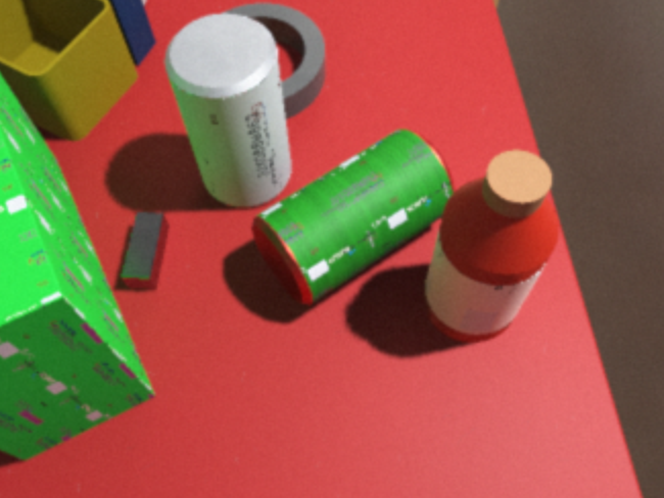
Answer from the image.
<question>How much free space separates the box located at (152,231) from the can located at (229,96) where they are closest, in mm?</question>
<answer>roughly 38 mm</answer>
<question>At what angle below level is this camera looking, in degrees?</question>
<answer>roughly 61 degrees</answer>
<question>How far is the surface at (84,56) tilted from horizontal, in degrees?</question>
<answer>roughly 90 degrees</answer>
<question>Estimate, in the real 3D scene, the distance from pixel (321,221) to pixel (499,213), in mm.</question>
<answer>roughly 114 mm</answer>
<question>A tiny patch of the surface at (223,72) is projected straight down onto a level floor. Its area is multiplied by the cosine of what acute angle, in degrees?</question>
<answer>roughly 0 degrees</answer>
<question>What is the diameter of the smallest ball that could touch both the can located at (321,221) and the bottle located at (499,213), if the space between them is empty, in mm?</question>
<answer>roughly 19 mm</answer>
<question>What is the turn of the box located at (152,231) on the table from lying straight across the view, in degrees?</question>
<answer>roughly 86 degrees</answer>
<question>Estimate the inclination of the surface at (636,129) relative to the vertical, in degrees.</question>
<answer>roughly 0 degrees</answer>
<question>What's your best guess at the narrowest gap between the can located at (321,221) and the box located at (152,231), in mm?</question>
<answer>roughly 68 mm</answer>
